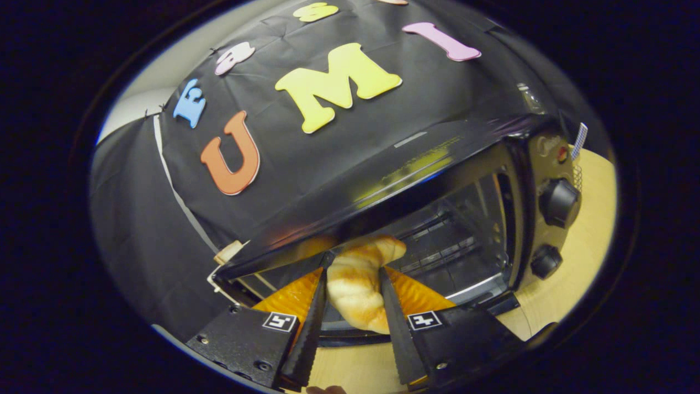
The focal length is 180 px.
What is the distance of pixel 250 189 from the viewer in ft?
1.87

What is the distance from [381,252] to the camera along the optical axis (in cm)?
13.8

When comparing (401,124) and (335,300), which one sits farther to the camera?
(401,124)

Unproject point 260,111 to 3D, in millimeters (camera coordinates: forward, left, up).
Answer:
(499, 313, 343)

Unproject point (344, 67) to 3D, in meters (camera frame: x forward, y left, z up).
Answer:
(0.433, 0.018, 0.481)

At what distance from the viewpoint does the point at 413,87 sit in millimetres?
412

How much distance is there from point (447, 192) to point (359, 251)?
0.289 feet

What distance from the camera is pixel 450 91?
1.258 feet

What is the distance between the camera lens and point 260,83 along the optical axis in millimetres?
471

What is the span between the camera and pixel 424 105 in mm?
422

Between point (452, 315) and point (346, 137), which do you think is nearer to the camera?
point (452, 315)

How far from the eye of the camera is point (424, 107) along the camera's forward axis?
424 millimetres

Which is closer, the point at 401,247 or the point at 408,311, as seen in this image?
the point at 408,311

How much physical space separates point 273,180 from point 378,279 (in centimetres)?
52.8

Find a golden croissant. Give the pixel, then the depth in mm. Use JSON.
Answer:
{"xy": [355, 288], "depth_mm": 106}

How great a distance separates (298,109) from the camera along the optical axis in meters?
0.49

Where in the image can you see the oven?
[416, 158]

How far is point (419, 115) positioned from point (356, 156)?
0.771 feet

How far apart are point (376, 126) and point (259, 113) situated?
1.343 ft
